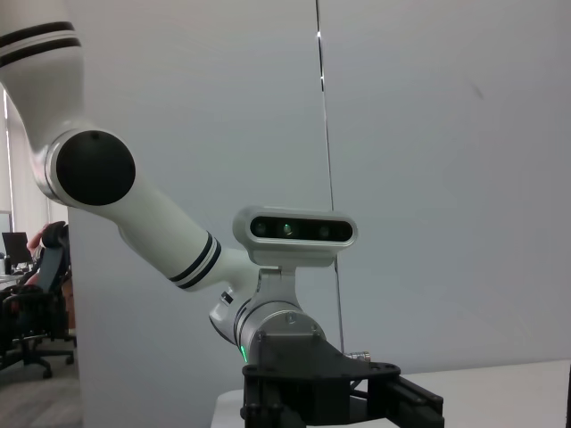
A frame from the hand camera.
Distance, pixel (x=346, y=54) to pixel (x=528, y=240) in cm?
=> It's about 42.3 cm.
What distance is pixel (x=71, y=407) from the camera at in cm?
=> 298.0 cm.
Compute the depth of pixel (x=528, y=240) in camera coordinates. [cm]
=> The depth is 88.6 cm.
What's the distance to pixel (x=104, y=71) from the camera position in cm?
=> Pixel (x=104, y=71) sits about 86.9 cm away.
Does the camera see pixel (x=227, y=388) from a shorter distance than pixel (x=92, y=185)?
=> No.
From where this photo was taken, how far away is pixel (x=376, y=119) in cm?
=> About 88.3 cm.
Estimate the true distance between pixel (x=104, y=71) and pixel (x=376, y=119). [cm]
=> ~44.4 cm
